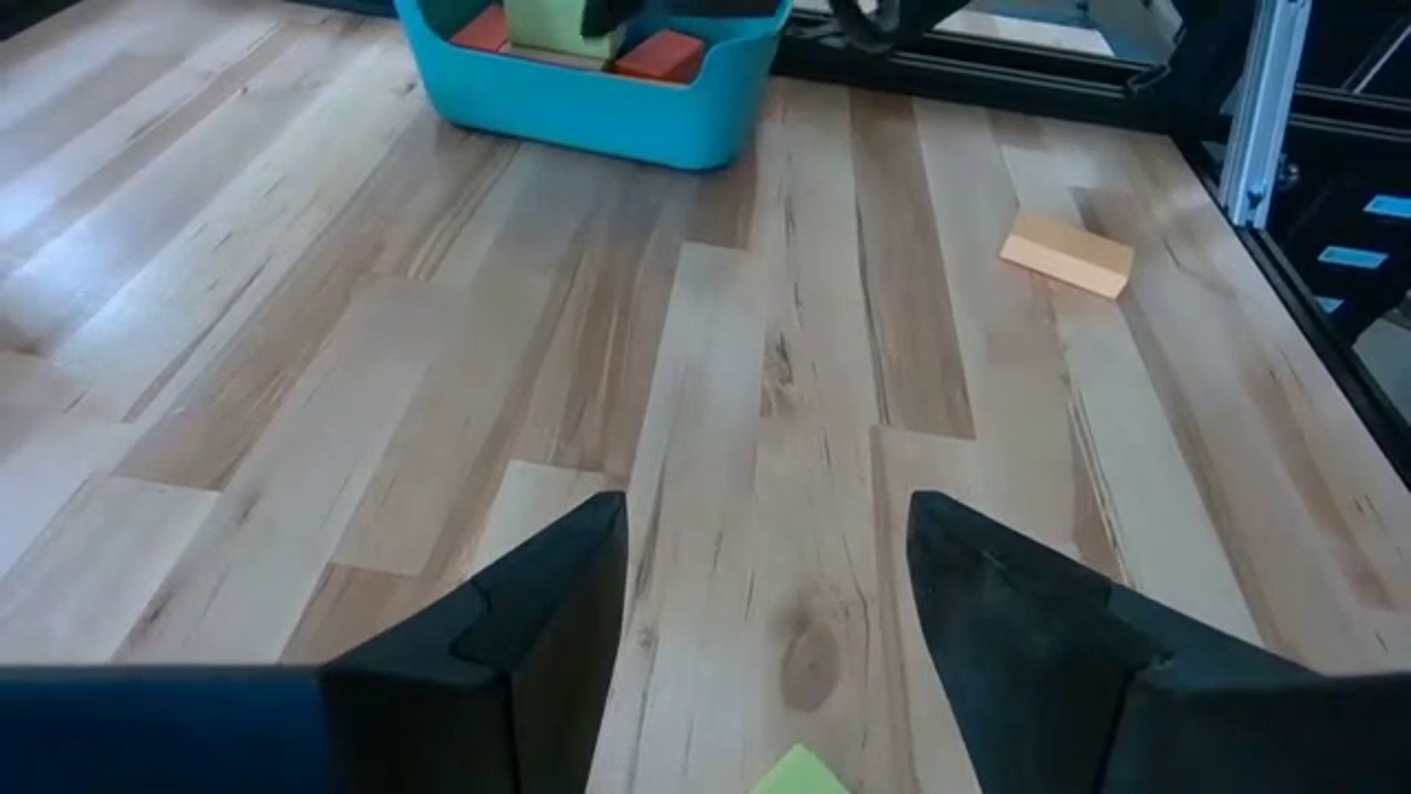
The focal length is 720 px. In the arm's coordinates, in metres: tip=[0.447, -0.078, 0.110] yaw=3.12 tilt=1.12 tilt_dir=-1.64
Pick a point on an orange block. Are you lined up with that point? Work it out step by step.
Orange block: pixel (1054, 250)
Going straight down, the gripper lands at: (704, 772)
Gap right in the picture ≈ 0.172 m
Gap up in the picture ≈ 0.242 m
Picture right, in the arm's axes = (cos(yaw), sin(yaw)) = (cos(3.12), sin(3.12)) = (-1.000, 0.022)
Picture up, in the arm's axes = (-sin(yaw), cos(yaw)) = (-0.022, -1.000)
Move = gap right × picture right + gap up × picture up = 0.172 × (-1.000, 0.022) + 0.242 × (-0.022, -1.000) = (-0.177, -0.238) m
Target = tip + move = (0.447, -0.078) + (-0.177, -0.238) = (0.270, -0.316) m
Length of the move = √((-0.177)² + (-0.238)²) = 0.297 m
Lined up (within 0.02 m)? 0.297 ≥ 0.02, so no
